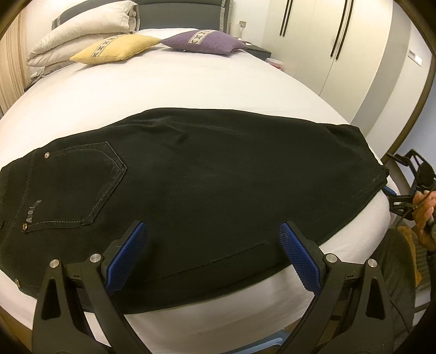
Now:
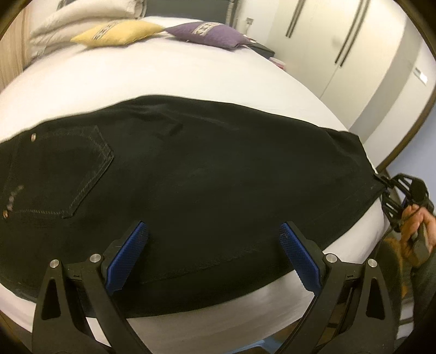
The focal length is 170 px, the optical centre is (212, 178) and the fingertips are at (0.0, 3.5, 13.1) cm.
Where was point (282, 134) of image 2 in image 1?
[281, 135]
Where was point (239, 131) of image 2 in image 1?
[240, 136]
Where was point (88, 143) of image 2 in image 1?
[101, 157]
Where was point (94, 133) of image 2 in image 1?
[106, 148]
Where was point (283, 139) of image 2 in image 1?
[282, 140]
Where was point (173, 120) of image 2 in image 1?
[178, 131]
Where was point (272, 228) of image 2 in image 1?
[276, 227]
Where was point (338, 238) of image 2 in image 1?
[340, 231]
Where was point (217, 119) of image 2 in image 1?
[220, 126]
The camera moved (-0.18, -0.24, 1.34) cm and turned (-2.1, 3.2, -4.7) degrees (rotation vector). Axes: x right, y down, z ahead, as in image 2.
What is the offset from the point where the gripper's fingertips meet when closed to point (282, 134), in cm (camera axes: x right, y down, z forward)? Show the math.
Same point in image 1: (281, 135)
Lens distortion: small
With the camera's turn undone = (281, 135) rotated by (2.1, -3.2, 4.7) degrees = (274, 135)
Parallax in x = 274 - 282 = -8 px, too small to triangulate
Depth ≈ 21.5 cm
Right of the camera ≈ 9.7 cm
Down from the camera ≈ -6.1 cm
Offset = (right, down, depth) - fingertips = (9.7, -6.1, 21.5) - (0.0, 3.5, 13.1) = (9.7, -9.6, 8.4) cm
Between the fingers? no
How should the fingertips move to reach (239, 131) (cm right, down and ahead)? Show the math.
Same point in image 1: (240, 136)
Lens distortion: small
With the camera's turn undone = (240, 136) rotated by (2.1, -3.2, 4.7) degrees = (234, 132)
Parallax in x = 234 - 239 = -5 px, too small to triangulate
Depth ≈ 20.1 cm
Right of the camera ≈ 3.2 cm
Down from the camera ≈ -5.8 cm
Offset = (right, down, depth) - fingertips = (3.2, -5.8, 20.1) - (0.0, 3.5, 13.1) = (3.2, -9.3, 7.0) cm
Between the fingers? no
